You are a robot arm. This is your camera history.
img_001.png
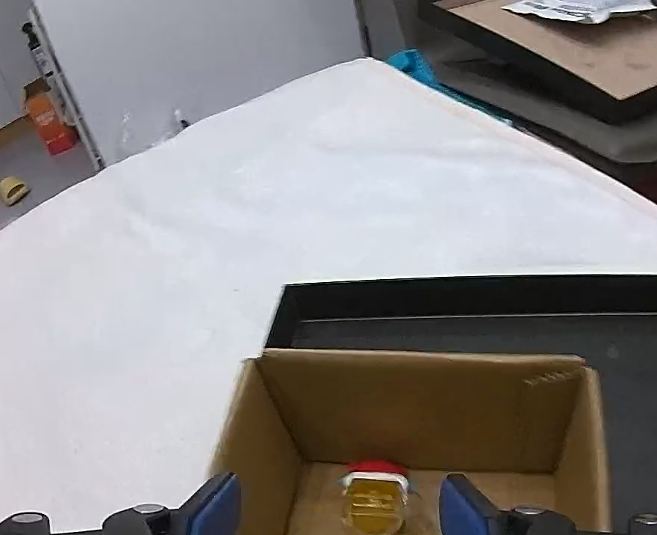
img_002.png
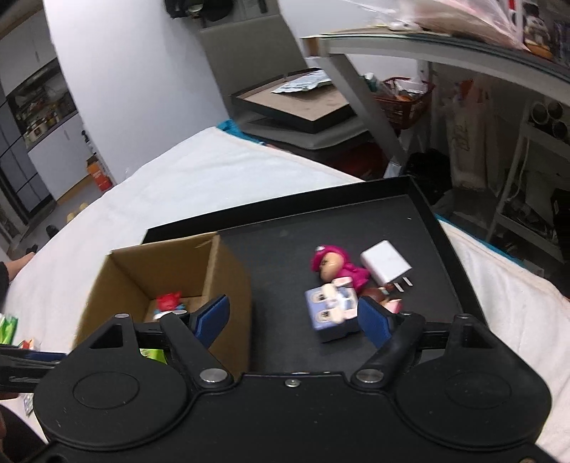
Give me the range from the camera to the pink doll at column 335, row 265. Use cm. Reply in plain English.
The camera depth at the pink doll at column 335, row 265 is 26.6 centimeters.
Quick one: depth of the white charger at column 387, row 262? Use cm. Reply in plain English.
The camera is separated from the white charger at column 387, row 262 by 26.7 centimeters.
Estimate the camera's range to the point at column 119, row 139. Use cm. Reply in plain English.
From the lens, the point at column 119, row 139 is about 126.4 centimeters away.
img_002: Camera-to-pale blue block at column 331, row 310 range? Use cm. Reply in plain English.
Relative to the camera, the pale blue block at column 331, row 310 sits at a depth of 22.5 centimeters.
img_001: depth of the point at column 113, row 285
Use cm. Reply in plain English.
Measured from the camera, the point at column 113, row 285 is 48.5 centimeters away.
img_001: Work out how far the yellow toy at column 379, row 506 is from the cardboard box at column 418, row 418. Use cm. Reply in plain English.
Measured in 3D, the distance from the yellow toy at column 379, row 506 to the cardboard box at column 418, row 418 is 4.5 centimeters.
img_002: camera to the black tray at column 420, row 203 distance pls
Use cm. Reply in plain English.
The distance from the camera to the black tray at column 420, row 203 is 31.4 centimeters.
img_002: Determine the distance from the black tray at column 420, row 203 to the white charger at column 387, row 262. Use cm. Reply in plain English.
From the black tray at column 420, row 203 to the white charger at column 387, row 262 it is 10.7 centimeters.
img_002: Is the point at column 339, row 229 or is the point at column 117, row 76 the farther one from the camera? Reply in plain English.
Out of the point at column 339, row 229 and the point at column 117, row 76, the one further from the camera is the point at column 117, row 76.
